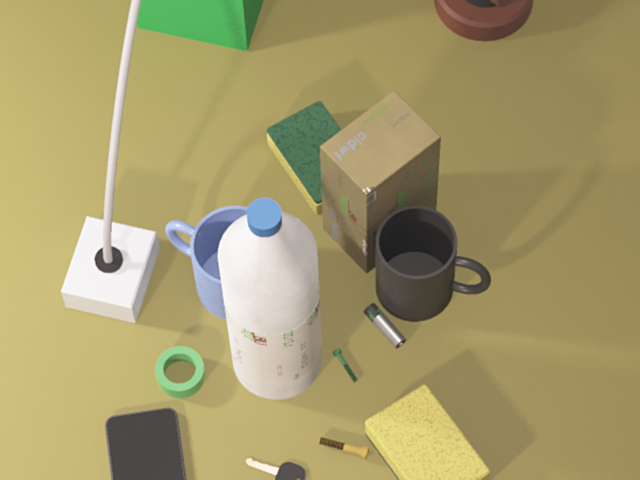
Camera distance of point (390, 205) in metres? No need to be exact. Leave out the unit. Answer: 2.1
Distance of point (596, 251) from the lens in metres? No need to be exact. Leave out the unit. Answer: 2.2
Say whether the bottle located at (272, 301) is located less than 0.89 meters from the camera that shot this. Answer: Nope.
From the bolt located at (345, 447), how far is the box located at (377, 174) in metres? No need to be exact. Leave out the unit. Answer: 0.3
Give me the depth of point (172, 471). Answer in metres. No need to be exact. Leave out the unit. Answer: 2.1
